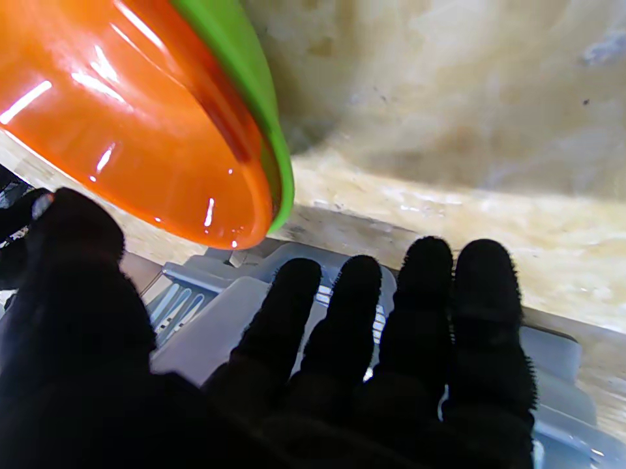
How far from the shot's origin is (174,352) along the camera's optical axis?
0.24 meters

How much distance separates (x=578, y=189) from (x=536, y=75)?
53mm

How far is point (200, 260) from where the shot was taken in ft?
1.27

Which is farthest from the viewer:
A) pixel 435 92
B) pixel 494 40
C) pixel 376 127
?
pixel 376 127

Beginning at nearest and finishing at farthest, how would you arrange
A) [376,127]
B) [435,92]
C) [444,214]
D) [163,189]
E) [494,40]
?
[494,40] < [435,92] < [376,127] < [444,214] < [163,189]

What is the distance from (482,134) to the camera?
0.443ft

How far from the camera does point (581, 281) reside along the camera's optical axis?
0.18 metres

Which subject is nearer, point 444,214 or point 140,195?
point 444,214

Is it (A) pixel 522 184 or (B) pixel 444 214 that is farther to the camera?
(B) pixel 444 214

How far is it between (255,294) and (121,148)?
0.430 feet

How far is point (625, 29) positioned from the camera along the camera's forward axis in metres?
0.09

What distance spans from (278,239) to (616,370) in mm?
276

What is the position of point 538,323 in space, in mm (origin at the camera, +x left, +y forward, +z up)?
(-155, 243, -61)

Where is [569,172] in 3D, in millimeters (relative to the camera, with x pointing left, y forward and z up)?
(-94, 131, 23)

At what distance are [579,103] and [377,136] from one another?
2.94 inches

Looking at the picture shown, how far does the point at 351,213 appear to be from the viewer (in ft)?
0.76

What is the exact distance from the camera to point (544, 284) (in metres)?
0.20

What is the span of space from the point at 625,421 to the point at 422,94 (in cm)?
38.3

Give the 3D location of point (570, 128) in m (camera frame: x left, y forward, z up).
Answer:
(-0.084, 0.117, 0.035)

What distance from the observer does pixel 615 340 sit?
0.703 feet

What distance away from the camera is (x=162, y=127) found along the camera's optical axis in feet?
0.67

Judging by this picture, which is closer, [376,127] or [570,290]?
[376,127]
